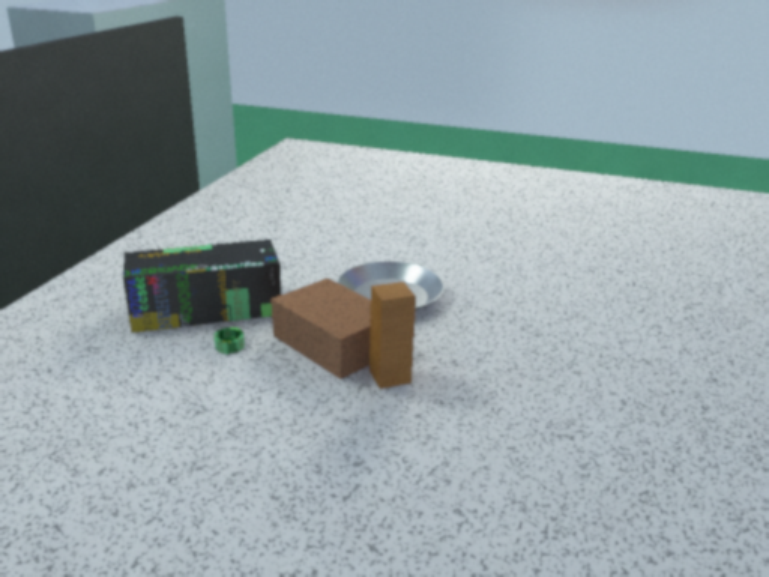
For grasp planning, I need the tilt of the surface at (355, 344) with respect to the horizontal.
About 90 degrees.
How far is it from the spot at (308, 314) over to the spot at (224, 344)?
About 4.3 inches.
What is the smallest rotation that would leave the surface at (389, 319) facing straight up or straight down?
About 90 degrees.
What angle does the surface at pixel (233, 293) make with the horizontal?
About 90 degrees.
